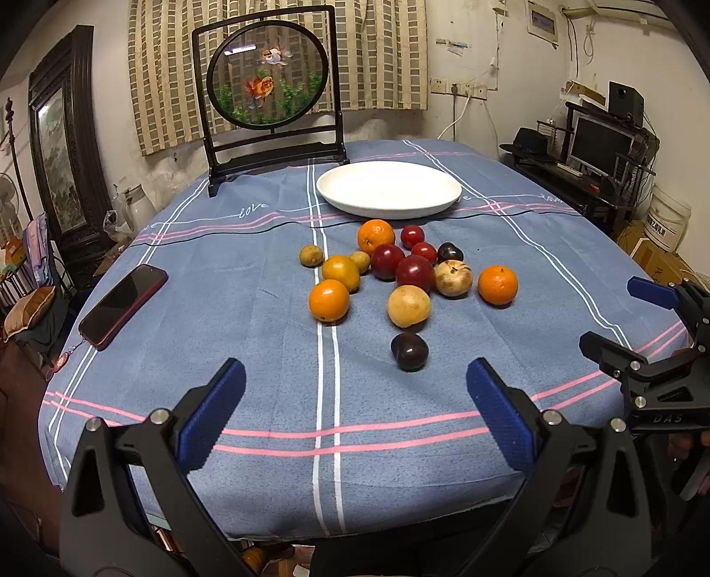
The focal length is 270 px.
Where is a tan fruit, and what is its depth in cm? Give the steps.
Location: (408, 303)
Endpoints: (388, 312), (428, 297)
Apparent size = √((428 − 388)² + (312 − 297)²) = 43 px
Actual size ≈ 3.8 cm
Depth = focal length × actual size / apparent size = 270 × 3.8 / 43 = 23.9 cm
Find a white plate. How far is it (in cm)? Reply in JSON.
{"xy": [378, 189], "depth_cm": 49.4}
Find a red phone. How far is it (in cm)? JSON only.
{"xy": [139, 285], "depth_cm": 30.1}
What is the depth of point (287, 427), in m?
0.165
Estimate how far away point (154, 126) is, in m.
0.889
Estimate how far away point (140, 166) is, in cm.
105.9
